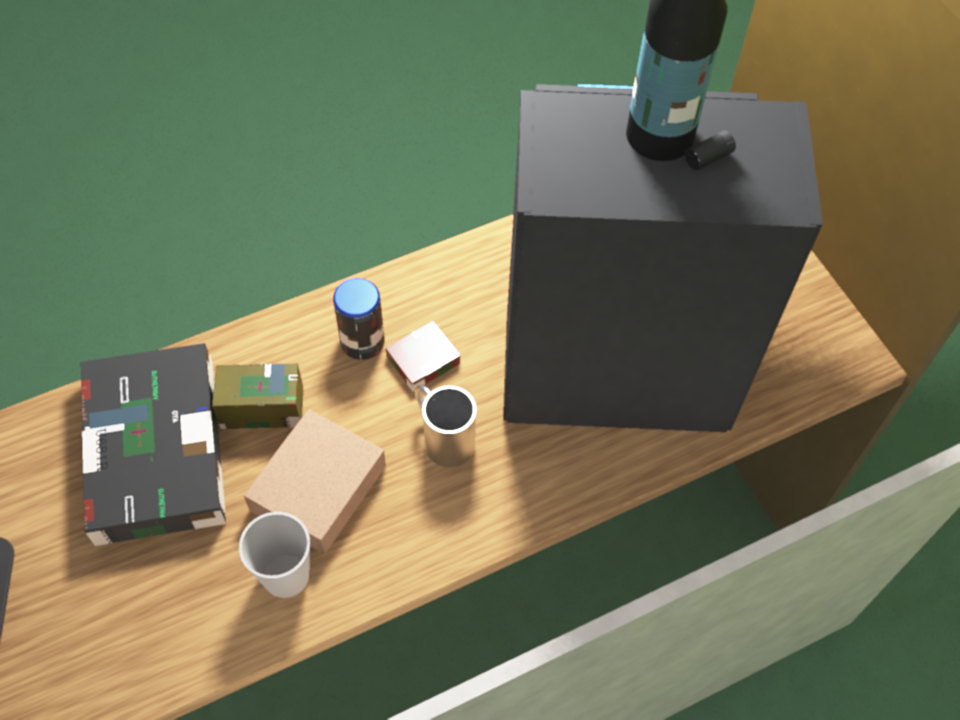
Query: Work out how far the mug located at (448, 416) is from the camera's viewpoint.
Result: 1.62 meters.
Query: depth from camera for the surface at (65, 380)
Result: 2.46 meters.
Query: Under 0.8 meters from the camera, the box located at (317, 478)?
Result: Nope.
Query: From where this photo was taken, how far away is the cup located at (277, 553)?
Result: 1.53 meters.
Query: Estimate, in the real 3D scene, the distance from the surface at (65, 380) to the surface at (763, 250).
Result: 1.69 meters.
